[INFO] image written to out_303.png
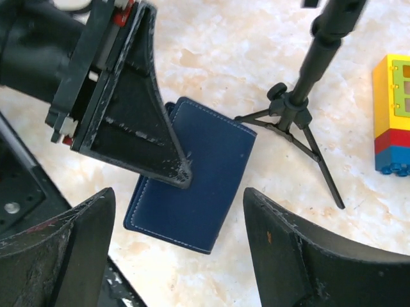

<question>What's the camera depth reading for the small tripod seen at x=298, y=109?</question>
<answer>27.2 cm</answer>
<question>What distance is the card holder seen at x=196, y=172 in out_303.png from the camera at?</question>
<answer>20.6 cm</answer>
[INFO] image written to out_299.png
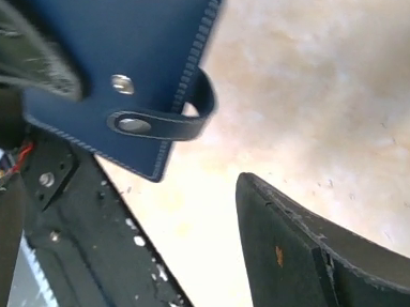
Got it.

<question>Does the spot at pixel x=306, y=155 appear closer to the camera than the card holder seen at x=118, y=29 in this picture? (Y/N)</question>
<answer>N</answer>
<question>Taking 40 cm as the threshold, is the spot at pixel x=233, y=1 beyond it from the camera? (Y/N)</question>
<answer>N</answer>
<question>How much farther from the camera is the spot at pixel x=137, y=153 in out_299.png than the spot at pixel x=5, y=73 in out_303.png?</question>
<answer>5.1 cm</answer>
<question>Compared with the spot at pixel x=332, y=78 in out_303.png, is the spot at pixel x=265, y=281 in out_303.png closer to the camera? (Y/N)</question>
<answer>Y</answer>
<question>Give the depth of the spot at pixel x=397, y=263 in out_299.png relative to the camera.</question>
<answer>8.6 cm</answer>
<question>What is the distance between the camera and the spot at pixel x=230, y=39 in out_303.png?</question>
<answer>39.4 cm</answer>
